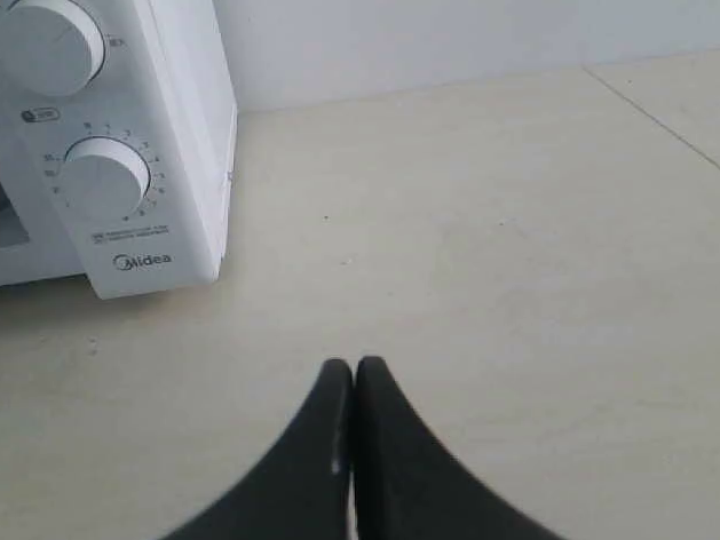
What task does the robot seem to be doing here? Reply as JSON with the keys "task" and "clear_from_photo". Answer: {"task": "unknown; the gripper is over a mostly bare surface with a microwave at the left", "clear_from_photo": false}
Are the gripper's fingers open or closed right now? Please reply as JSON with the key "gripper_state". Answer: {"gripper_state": "closed"}
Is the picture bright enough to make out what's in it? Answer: Yes, the scene is evenly lit and easy to make out.
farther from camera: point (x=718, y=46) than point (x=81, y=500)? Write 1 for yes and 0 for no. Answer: 1
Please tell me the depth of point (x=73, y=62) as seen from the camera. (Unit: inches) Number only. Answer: 10.7
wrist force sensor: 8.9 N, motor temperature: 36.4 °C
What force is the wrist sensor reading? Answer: The wrist force sensor is reading 8.9 N.
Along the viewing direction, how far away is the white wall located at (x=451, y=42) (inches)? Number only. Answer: 25.5
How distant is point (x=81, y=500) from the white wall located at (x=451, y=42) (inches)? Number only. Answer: 22.7
